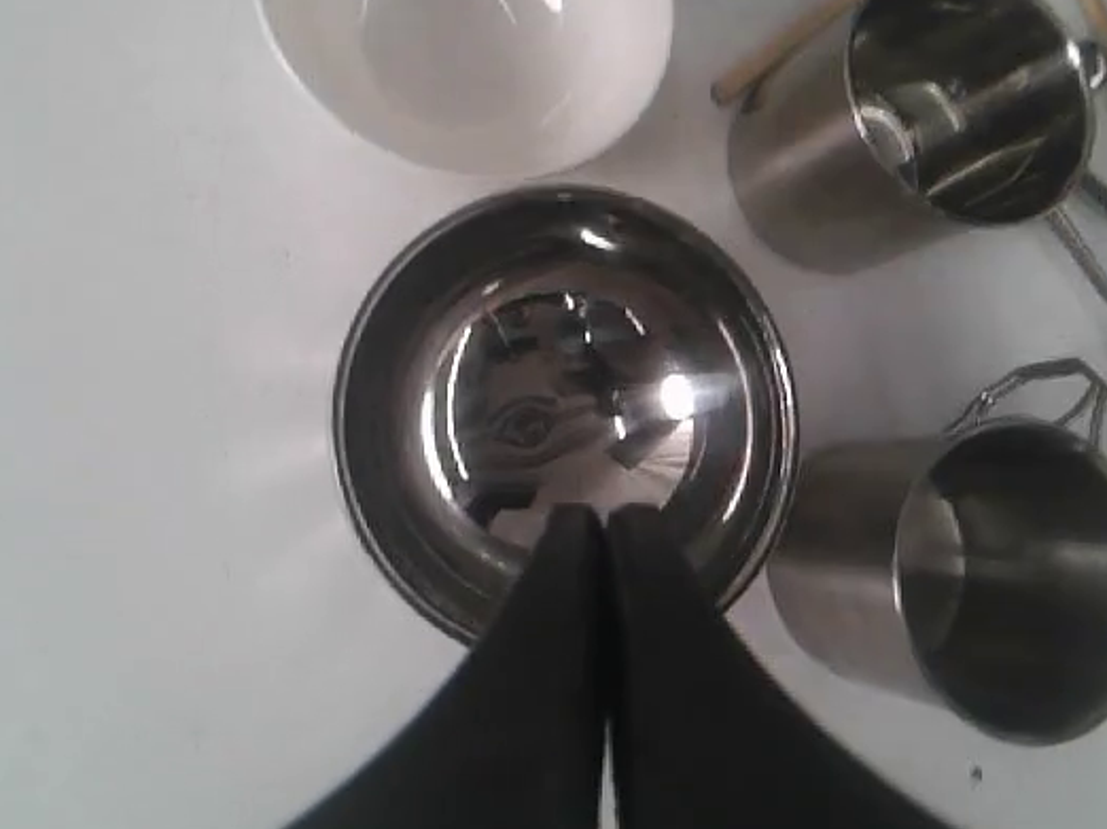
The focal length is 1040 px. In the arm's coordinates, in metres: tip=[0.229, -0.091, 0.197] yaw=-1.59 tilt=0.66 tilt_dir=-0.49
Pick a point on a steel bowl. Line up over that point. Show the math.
Steel bowl: pixel (560, 393)
Spot straight below the gripper: (409, 558)
Gap right in the picture ≈ 0.039 m
Gap up in the picture ≈ 0.041 m
Picture right, in the arm's axes = (cos(yaw), sin(yaw)) = (cos(-1.59), sin(-1.59)) = (-0.019, -1.000)
Picture up, in the arm's axes = (-sin(yaw), cos(yaw)) = (1.000, -0.019)
Move = gap right × picture right + gap up × picture up = 0.039 × (-0.019, -1.000) + 0.041 × (1.000, -0.019) = (0.040, -0.040) m
Goal = tip + move = (0.229, -0.091) + (0.040, -0.040) = (0.269, -0.131) m
Length of the move = √(0.040² + (-0.040)²) = 0.057 m
Lined up already (within 0.02 m)? 0.057 ≥ 0.02, so no
